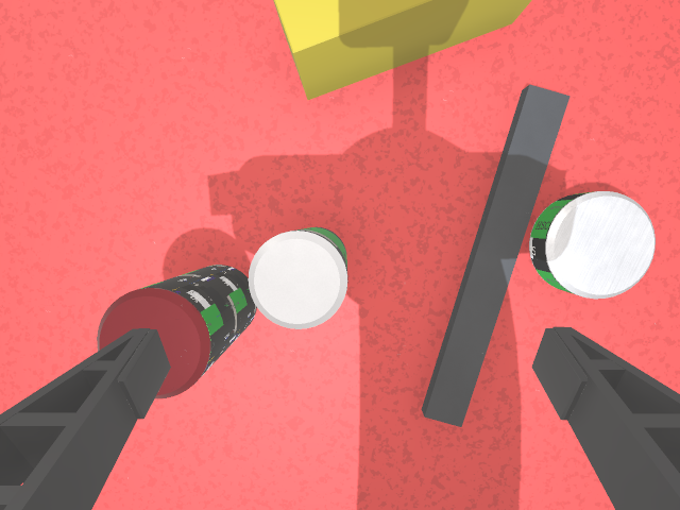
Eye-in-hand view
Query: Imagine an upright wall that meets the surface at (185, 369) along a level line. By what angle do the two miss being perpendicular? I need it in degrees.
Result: 0
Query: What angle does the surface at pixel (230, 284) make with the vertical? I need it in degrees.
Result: 0
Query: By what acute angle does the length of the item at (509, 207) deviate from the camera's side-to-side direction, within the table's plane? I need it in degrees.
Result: 74
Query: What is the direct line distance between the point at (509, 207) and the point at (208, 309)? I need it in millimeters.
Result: 246
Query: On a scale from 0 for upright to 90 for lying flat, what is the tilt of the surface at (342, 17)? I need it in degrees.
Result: 90
